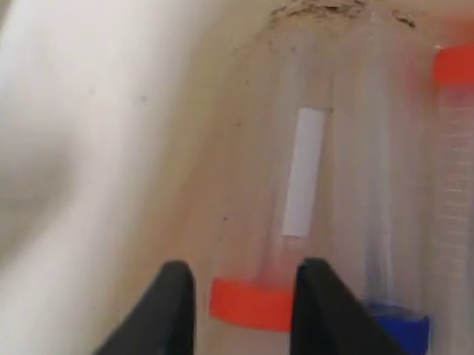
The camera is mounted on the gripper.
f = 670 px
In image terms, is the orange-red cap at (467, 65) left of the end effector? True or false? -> false
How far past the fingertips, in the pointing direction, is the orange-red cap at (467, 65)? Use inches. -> 5
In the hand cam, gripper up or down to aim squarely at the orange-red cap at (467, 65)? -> up
